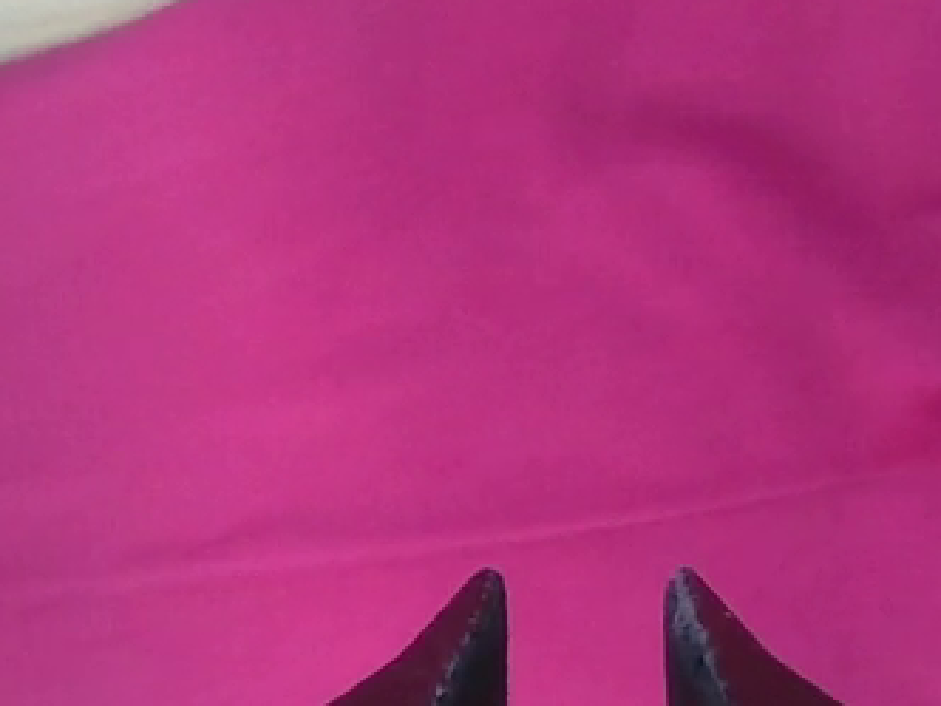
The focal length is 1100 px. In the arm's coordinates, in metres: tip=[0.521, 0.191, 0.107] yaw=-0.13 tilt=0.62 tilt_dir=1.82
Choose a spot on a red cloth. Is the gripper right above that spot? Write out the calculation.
Red cloth: pixel (704, 208)
Spot straight below the gripper: (692, 431)
Offset right in the picture ≈ 0.001 m
Offset up in the picture ≈ 0.045 m
Picture right, in the arm's axes = (cos(yaw), sin(yaw)) = (cos(-0.13), sin(-0.13)) = (0.992, -0.130)
Picture up, in the arm's axes = (-sin(yaw), cos(yaw)) = (0.130, 0.992)
Move = offset right × picture right + offset up × picture up = 0.001 × (0.992, -0.130) + 0.045 × (0.130, 0.992) = (0.007, 0.045) m
Goal = tip + move = (0.521, 0.191) + (0.007, 0.045) = (0.528, 0.236) m
Distance to move = √(0.007² + 0.045²) = 0.046 m
Lined up (within 0.02 m)? 0.046 ≥ 0.02, so no
